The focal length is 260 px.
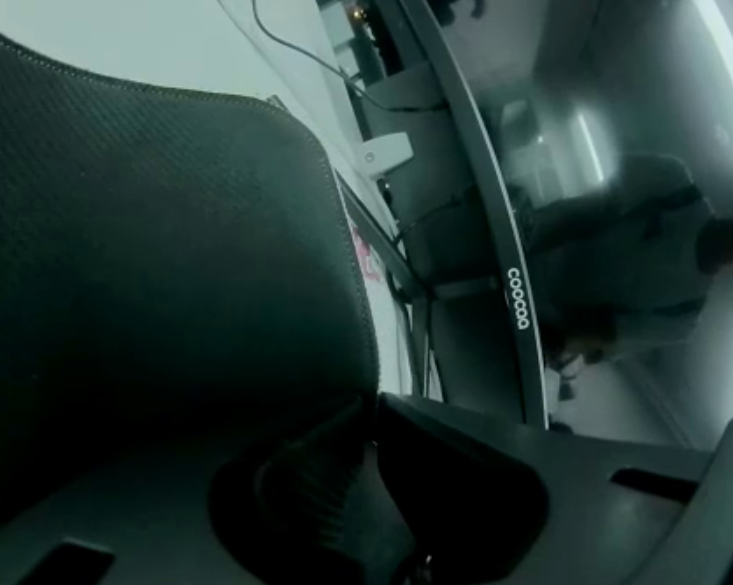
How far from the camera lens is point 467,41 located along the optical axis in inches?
5.02

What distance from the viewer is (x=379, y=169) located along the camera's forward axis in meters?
0.284

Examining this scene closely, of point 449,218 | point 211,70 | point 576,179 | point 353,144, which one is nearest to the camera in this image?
point 211,70

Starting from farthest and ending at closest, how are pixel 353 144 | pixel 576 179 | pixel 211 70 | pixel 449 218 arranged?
pixel 353 144 → pixel 449 218 → pixel 576 179 → pixel 211 70

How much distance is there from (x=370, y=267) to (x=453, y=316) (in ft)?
0.365

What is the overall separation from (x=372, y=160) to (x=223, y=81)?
0.198 m

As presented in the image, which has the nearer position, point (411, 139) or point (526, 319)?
point (526, 319)

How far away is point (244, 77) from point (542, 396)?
0.983ft

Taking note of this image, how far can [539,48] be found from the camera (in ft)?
0.369

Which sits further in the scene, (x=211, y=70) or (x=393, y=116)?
(x=393, y=116)

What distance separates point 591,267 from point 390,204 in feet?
0.706

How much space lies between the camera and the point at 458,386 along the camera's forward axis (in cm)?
31.4

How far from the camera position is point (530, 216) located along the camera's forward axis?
0.147 metres

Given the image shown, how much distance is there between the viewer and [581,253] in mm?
140

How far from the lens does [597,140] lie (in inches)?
4.64

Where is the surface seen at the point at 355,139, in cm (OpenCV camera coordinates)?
(-1.4, -17.5, 27.5)

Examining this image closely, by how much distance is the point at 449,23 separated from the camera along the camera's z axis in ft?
0.417

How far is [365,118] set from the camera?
287 millimetres

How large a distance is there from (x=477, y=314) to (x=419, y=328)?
61 mm

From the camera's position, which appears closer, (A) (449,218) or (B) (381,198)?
(A) (449,218)

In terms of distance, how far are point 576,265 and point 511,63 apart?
139mm

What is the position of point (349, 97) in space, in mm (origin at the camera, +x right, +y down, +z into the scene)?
(-23, -253, 293)

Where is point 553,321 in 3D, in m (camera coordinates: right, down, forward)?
(0.125, 0.022, 0.158)
